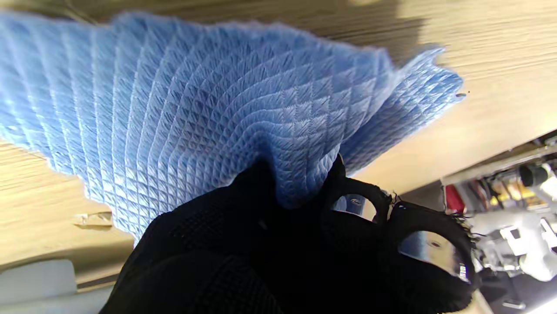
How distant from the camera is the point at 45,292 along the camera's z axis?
185 millimetres

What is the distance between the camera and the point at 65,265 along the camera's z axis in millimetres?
205

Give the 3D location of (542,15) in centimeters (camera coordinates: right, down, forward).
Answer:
(9.0, -4.8, 7.6)

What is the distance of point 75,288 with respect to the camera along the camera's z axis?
20.2 cm

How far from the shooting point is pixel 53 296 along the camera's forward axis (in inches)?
7.33

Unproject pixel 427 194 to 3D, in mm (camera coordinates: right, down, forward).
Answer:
(417, 87, 630)

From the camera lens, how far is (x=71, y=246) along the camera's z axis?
17.9 centimetres

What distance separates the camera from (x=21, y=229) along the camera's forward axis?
0.403 feet

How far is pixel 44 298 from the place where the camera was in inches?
7.17

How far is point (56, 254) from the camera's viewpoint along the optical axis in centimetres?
19.1

